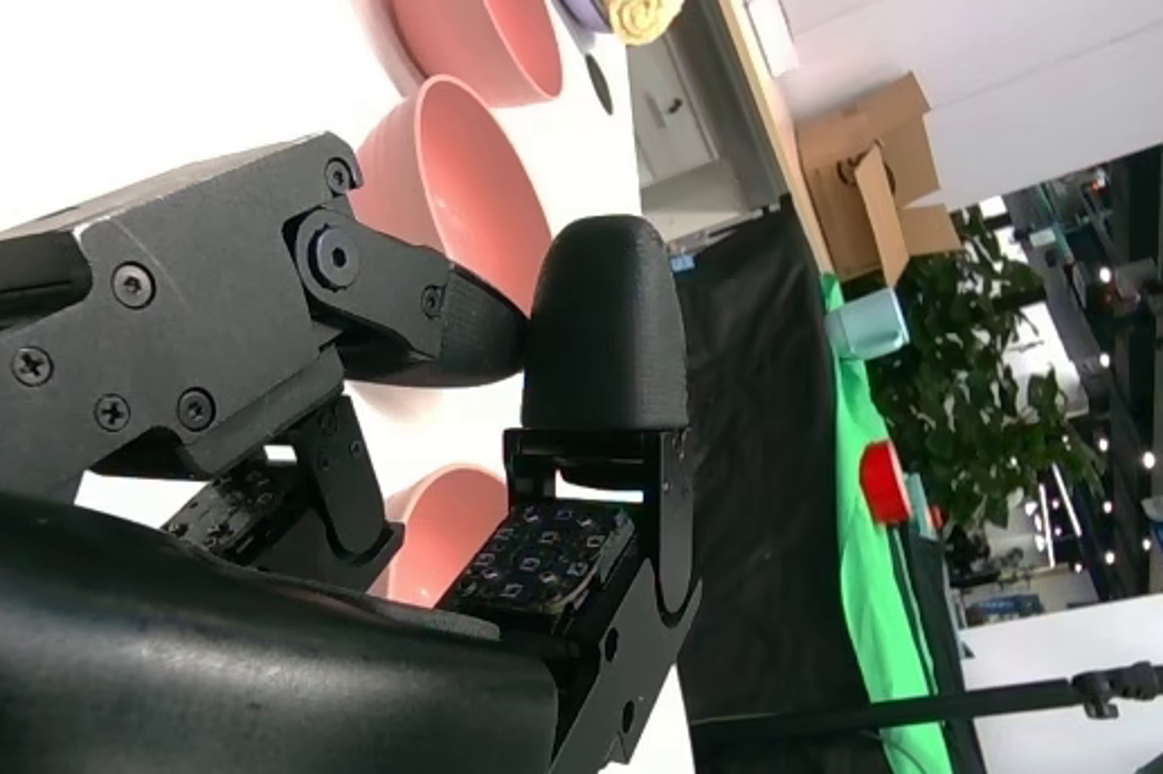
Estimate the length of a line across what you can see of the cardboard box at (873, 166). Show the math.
Physical span ~ 42.3 cm
Endpoints: (854, 103), (905, 266)
Span in pixels = sqrt((905 - 854)**2 + (266 - 103)**2) = 171 px
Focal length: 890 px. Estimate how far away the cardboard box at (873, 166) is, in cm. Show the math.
Distance from the camera = focal length * physical span / span in pixels = 890 * 42.3 / 171 = 220.2 cm
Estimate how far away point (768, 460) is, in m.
1.014
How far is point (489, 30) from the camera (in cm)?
43.1
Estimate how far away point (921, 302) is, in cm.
360.9
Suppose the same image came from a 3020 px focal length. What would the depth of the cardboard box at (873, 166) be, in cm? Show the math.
Distance from the camera = focal length * physical span / span in pixels = 3020 * 42.3 / 171 = 747.1 cm
